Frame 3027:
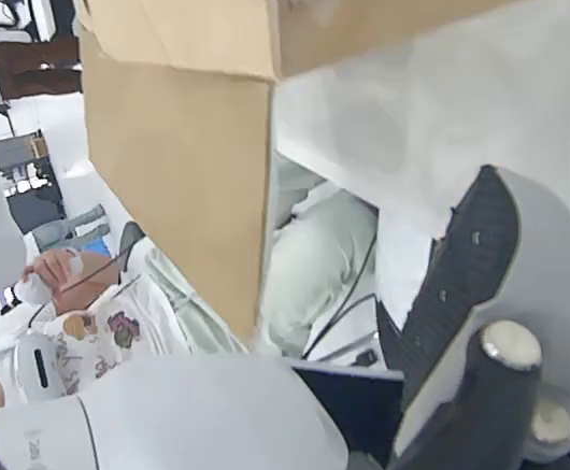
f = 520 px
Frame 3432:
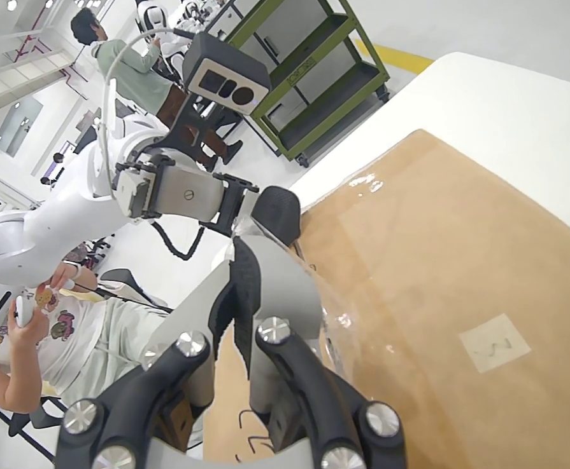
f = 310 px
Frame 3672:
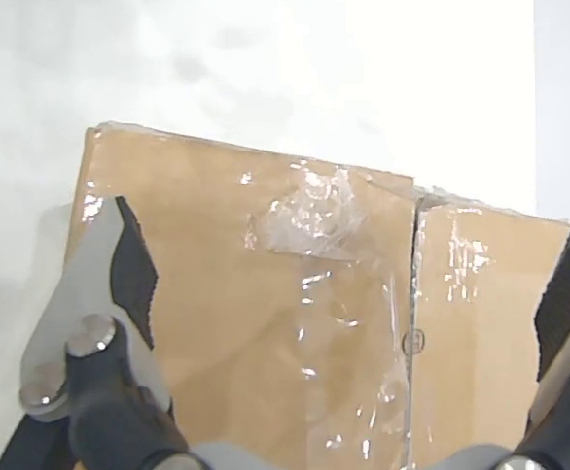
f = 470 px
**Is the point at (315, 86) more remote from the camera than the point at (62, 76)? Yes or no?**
yes

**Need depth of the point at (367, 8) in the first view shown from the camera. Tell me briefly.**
It's roughly 7.4 inches from the lens.

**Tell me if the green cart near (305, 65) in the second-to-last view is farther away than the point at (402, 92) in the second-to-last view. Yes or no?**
yes

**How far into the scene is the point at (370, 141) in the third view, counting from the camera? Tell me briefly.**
Roughly 15.3 inches.

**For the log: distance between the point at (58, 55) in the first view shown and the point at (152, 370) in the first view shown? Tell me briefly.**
112.6 inches

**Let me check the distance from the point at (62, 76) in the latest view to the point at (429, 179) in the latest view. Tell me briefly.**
The distance is about 11.6 inches.

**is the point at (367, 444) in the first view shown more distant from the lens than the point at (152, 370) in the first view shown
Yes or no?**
yes

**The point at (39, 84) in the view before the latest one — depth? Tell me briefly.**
That's 196.2 inches.

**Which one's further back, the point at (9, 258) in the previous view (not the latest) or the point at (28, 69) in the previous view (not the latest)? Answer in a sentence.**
It's the point at (28, 69) in the previous view (not the latest).

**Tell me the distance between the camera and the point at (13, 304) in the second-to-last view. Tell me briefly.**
About 24.6 inches.

